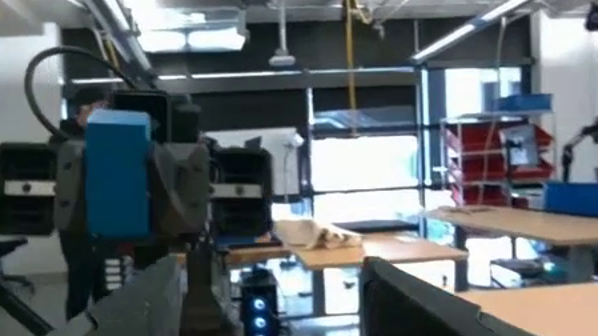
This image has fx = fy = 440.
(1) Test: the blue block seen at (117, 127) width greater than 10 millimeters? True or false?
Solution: true
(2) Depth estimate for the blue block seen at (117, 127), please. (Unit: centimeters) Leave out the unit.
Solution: 21.2
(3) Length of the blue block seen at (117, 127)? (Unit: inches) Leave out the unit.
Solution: 2.5
